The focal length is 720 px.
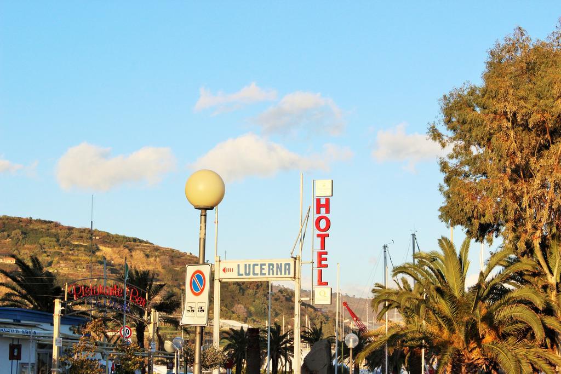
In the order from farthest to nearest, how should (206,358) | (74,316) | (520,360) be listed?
(74,316)
(520,360)
(206,358)

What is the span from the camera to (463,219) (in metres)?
39.5

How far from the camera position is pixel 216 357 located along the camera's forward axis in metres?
22.1

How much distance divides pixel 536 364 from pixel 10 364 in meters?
22.2

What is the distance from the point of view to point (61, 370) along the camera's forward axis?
2953 centimetres

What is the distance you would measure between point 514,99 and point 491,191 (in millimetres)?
4607

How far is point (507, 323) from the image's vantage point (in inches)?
1248

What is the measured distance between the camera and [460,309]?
102ft

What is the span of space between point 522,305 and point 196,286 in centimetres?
2286

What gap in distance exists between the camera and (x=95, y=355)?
3341cm

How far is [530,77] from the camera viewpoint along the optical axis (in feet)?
116

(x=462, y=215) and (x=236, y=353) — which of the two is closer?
(x=462, y=215)

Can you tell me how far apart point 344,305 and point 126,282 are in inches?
1218

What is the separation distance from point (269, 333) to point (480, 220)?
23.8 metres

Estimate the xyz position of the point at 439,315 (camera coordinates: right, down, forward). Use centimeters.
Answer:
(696, 565, 3158)

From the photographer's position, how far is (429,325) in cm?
3231

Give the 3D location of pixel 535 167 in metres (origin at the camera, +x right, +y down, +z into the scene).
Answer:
(12.03, -0.90, 33.94)

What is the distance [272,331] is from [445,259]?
31097 mm

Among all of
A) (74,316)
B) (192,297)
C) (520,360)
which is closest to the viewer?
(192,297)

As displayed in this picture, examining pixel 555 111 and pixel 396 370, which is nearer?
pixel 555 111

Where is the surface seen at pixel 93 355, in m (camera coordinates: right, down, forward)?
(-8.08, 7.31, 31.16)

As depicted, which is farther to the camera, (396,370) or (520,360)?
(396,370)

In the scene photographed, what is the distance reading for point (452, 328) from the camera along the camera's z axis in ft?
104
